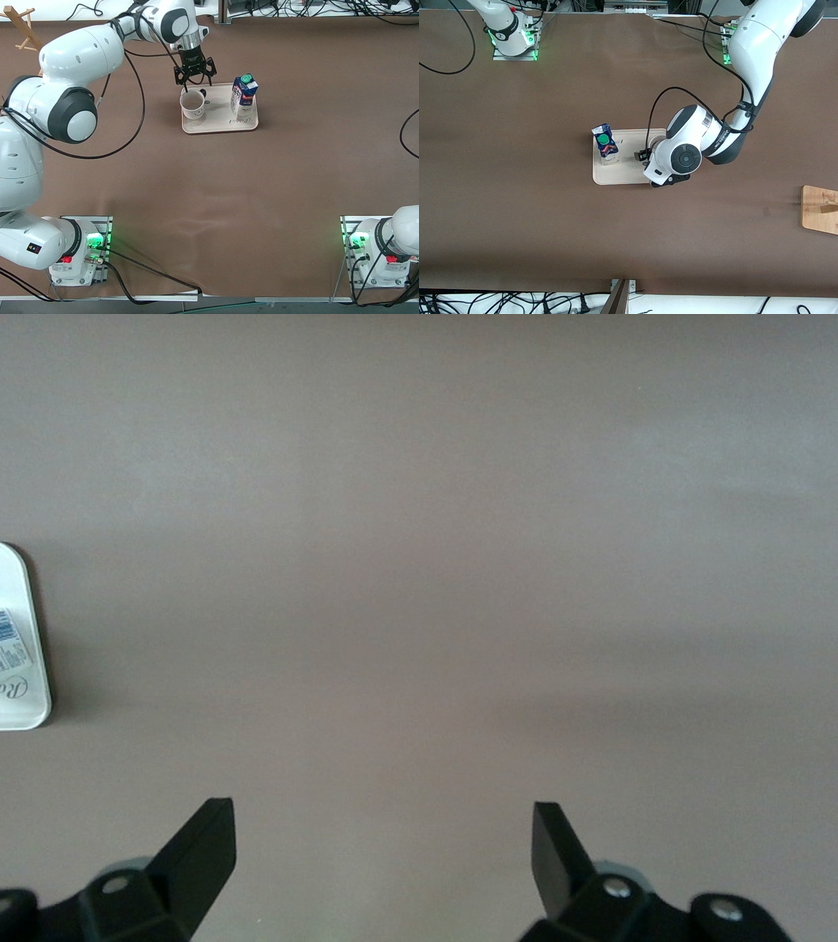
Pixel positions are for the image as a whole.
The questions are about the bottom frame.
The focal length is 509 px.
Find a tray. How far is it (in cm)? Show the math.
Pixel: (20, 642)
Opposite edges: (25, 565), (25, 729)
Apparent size = 729 - 565 = 164 px
Actual size ≈ 19.3 cm
Distance from the camera = focal length · actual size / apparent size = 509 · 19.3 / 164 = 59.9 cm
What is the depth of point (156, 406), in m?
0.527
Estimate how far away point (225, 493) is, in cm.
54.4
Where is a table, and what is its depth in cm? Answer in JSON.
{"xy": [379, 844], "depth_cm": 62.8}
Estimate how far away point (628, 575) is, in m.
0.558
